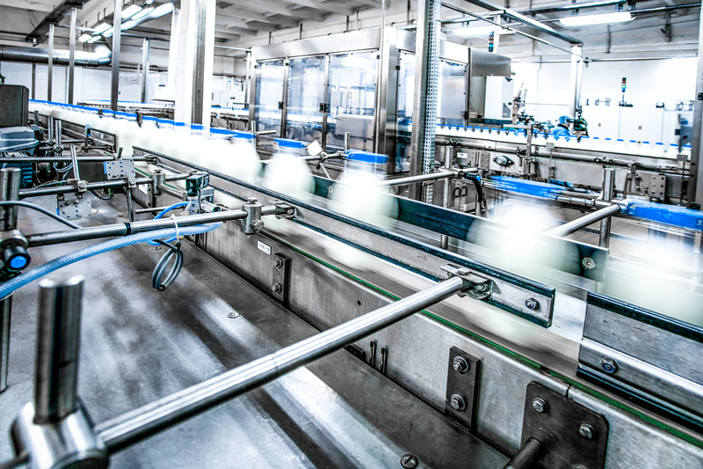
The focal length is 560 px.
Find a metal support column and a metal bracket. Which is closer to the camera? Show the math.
Metal support column: at (57, 347), depth ≈ 28.9 cm
Metal bracket: at (461, 387), depth ≈ 52.8 cm
Comparison: 28.9 < 52.8
Answer: metal support column
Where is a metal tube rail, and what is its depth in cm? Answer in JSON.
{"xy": [261, 370], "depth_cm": 33.6}
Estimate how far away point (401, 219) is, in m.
0.707
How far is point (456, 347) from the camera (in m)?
0.529
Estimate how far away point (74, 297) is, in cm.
29.2
